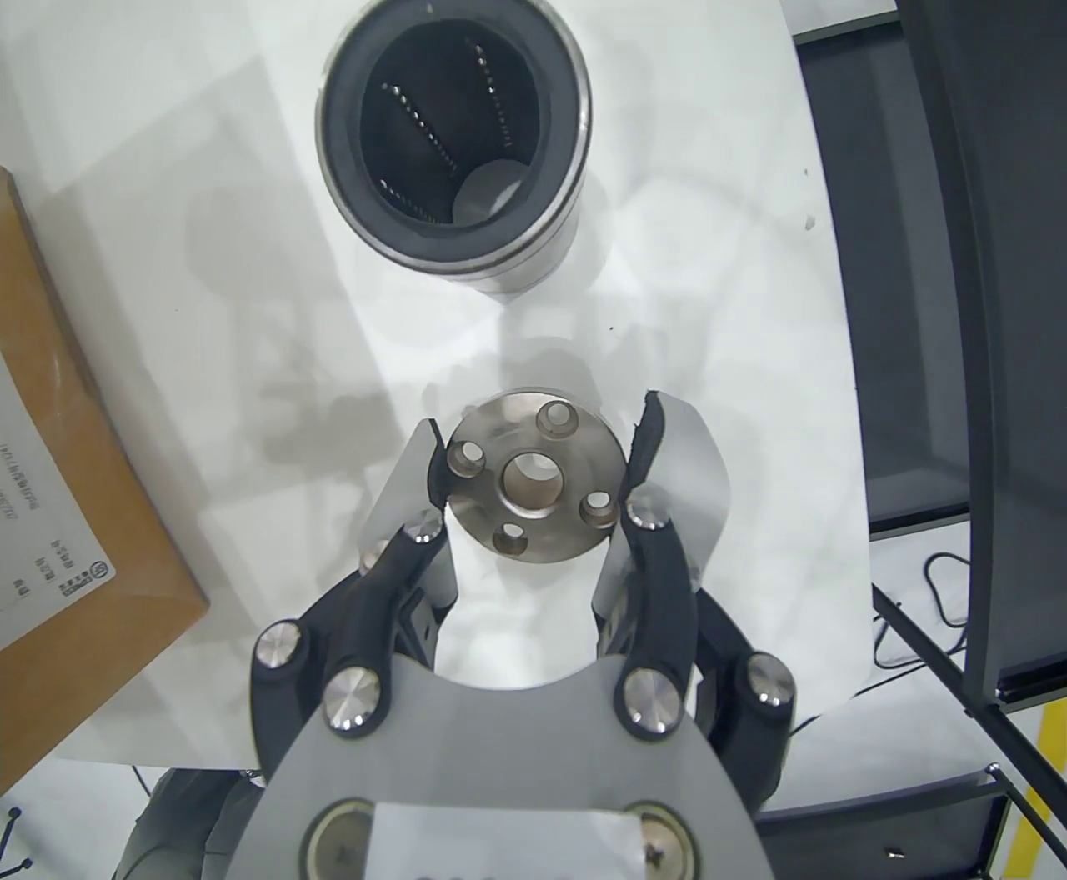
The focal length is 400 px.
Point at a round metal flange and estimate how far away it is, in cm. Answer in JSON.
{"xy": [528, 475], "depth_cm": 11.6}
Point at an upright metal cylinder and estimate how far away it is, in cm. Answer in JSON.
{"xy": [456, 141], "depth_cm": 10.8}
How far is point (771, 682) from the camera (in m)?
0.065
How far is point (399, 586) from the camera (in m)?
0.078
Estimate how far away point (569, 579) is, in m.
0.168
